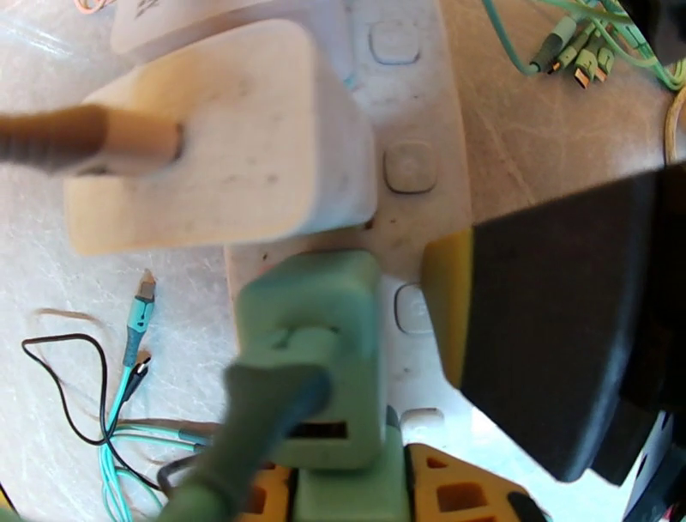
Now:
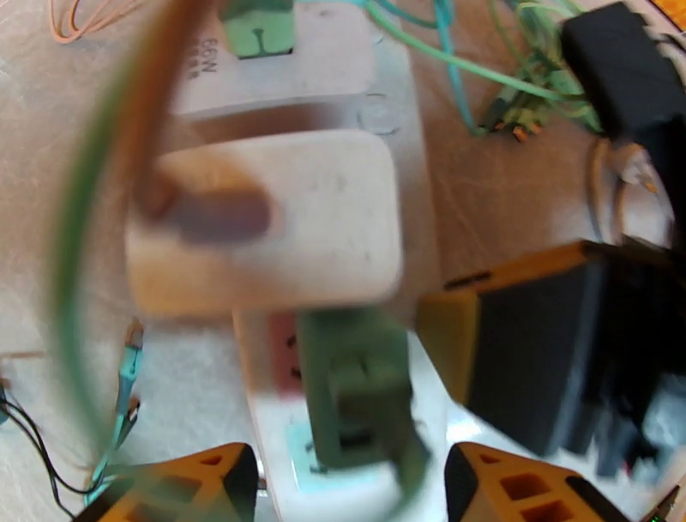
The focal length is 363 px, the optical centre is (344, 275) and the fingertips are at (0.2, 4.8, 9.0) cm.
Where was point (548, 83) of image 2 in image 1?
[611, 25]
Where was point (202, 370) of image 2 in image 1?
[211, 327]
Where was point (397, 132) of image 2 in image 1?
[419, 61]
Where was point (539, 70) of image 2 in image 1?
[599, 10]
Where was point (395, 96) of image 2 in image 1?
[416, 22]
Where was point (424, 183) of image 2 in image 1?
[454, 120]
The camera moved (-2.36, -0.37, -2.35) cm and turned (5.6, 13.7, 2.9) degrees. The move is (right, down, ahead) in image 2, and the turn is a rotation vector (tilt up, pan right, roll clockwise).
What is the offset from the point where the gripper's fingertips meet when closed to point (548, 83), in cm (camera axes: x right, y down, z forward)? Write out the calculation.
Same point in image 1: (611, 25)
Lens distortion: too large to triangulate
Depth by eye ~ 16.5 cm
Right of the camera ~ 12.2 cm
Down from the camera ~ -11.5 cm
Offset = (right, down, depth) - fingertips = (12.2, -11.5, 16.5) - (0.2, 4.8, 9.0) = (12.0, -16.3, 7.5) cm
Would the fingertips close on that exact spot? no
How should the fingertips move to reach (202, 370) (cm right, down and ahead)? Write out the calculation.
Same point in image 1: (211, 327)
Lens distortion: small
Corrected for the turn = (211, 327) rotated by (-5.6, -13.7, -2.9) degrees = (101, 384)
Disparity in x = 101 - 202 = -101 px
Pixels from centre = 101 - 344 = -243 px
Depth = (focal length * move right - pixels from centre * move ahead) / disparity = (363 * (-2.36) - (-243) * (-2.35)) / (-101) = (-856.68 - 571.05) / (-101) = -1427.73 / (-101) = 14.1 cm
Right of the camera ~ -6.1 cm
Down from the camera ~ 4.0 cm
Offset = (right, down, depth) - fingertips = (-6.1, 4.0, 14.1) - (0.2, 4.8, 9.0) = (-6.3, -0.8, 5.1) cm
Would the fingertips close on that exact spot? no
